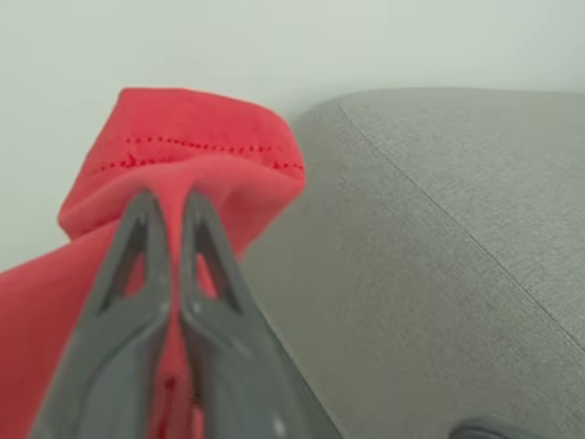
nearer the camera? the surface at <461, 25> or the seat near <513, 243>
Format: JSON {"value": "seat near <513, 243>"}
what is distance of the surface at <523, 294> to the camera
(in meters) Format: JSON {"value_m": 0.52}
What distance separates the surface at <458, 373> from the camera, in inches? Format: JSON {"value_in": 21}
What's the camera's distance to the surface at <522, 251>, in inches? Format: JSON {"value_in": 21}
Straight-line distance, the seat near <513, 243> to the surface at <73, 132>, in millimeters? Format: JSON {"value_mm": 395}
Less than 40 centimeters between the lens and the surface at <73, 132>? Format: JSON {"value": false}
